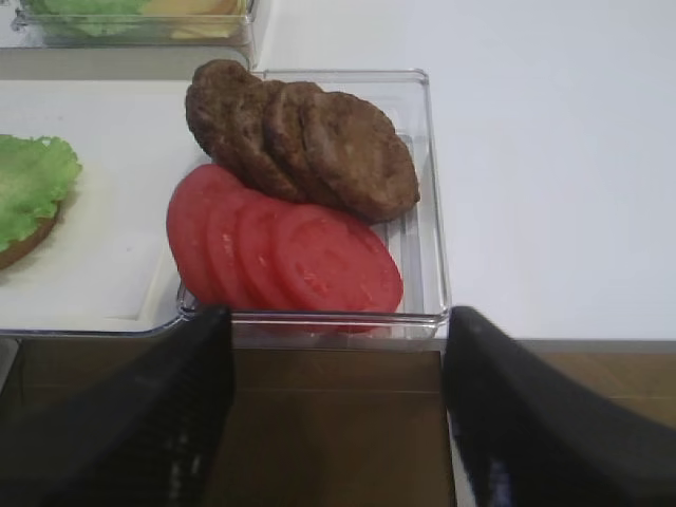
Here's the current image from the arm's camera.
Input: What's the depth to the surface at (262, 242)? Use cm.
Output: 27 cm
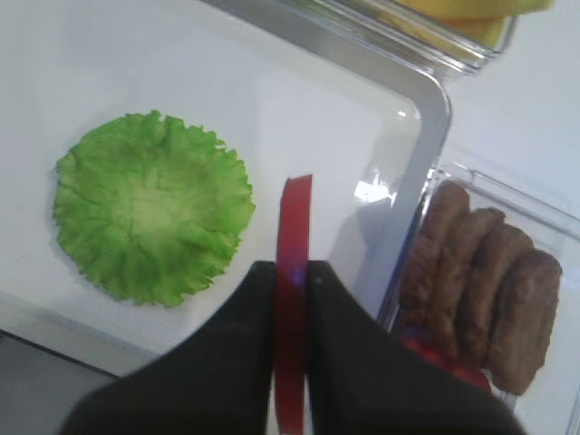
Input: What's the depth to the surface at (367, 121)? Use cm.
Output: 32 cm
